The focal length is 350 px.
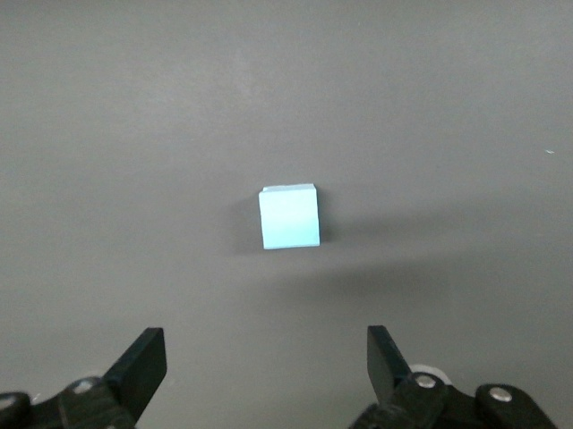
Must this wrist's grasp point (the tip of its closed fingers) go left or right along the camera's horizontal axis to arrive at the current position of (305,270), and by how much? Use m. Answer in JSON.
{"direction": "right", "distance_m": 0.031}

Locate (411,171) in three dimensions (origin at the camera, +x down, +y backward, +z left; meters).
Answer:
(-0.056, -0.409, -0.144)

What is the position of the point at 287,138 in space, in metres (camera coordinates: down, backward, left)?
(-0.093, -0.403, 0.002)

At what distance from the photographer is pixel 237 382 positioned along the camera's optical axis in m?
0.459

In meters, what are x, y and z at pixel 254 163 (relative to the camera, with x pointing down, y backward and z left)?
(-0.065, -0.408, 0.041)

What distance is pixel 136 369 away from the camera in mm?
123

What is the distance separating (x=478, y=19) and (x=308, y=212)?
0.286m

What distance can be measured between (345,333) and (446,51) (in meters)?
0.357

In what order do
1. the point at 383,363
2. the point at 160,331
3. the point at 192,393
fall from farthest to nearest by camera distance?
the point at 192,393, the point at 160,331, the point at 383,363

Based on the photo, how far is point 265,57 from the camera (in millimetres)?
387

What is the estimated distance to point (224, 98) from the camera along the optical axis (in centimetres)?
39.5

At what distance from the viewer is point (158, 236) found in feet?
1.393

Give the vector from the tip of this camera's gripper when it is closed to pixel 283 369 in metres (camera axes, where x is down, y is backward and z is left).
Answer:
(0.137, -0.291, -0.003)

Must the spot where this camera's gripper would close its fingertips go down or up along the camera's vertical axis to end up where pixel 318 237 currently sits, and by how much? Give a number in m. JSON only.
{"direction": "up", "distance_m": 0.042}

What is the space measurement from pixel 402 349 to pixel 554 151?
303 mm

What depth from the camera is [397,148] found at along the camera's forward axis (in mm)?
404

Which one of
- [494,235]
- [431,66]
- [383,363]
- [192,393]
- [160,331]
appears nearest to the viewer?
[383,363]

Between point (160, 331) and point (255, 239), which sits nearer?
point (160, 331)

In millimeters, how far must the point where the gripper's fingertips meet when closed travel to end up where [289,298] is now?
277

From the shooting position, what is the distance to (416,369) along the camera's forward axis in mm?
449

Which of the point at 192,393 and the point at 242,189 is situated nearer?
the point at 242,189

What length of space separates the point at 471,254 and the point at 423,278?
66 mm

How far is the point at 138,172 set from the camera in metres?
0.411

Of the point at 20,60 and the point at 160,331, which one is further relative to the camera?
the point at 20,60

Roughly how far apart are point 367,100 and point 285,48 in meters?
0.109

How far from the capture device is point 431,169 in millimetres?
408

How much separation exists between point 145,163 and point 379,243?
29.6cm
